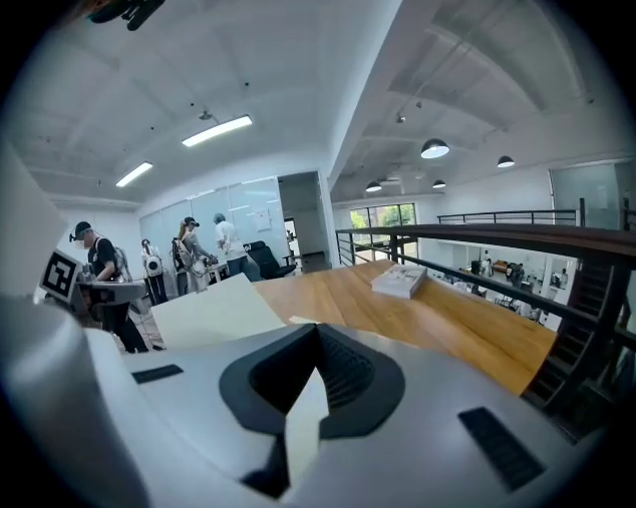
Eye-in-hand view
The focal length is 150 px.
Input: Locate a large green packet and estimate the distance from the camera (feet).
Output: I can't tell, because I don't see any large green packet.
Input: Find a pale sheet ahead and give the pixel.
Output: (212, 309)
